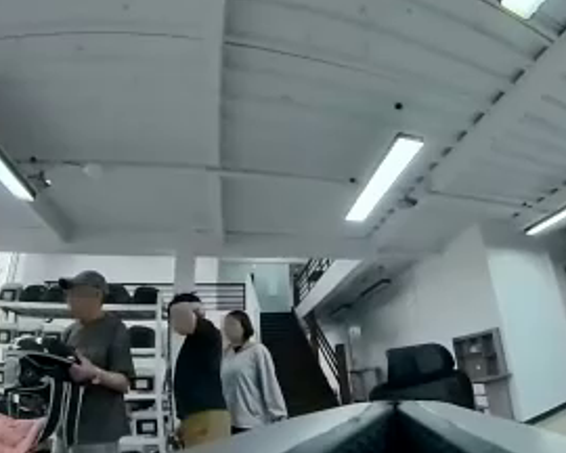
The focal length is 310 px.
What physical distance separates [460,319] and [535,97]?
3.06 metres

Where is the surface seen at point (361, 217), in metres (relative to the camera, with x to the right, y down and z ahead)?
(0.702, -0.091, 2.826)

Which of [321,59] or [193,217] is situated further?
[193,217]

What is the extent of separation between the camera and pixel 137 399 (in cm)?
275.5

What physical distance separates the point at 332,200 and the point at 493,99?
6.126 ft

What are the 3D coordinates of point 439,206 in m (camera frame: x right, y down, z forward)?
(1.742, -0.251, 3.285)

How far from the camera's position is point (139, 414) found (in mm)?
2675

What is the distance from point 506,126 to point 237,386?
2782 mm

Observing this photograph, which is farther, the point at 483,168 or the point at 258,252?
the point at 258,252

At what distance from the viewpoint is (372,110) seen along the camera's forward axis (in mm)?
2183

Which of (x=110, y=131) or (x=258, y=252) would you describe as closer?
(x=110, y=131)

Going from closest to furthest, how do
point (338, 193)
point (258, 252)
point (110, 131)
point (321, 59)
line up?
point (321, 59) < point (110, 131) < point (338, 193) < point (258, 252)

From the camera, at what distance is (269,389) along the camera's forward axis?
2.10 metres

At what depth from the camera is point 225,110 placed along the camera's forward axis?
7.399 feet

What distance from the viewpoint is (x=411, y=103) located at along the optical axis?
6.829 feet

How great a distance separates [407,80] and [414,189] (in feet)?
4.59

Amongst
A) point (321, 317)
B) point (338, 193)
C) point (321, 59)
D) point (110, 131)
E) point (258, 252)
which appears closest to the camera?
point (321, 59)

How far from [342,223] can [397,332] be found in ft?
7.76

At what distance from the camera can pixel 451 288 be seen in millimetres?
3851

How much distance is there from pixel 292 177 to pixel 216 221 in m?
1.02

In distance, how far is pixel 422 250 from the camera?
4.27 metres

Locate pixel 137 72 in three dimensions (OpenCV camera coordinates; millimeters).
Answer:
(-944, -942, 1943)

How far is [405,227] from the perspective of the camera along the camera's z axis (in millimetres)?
3767
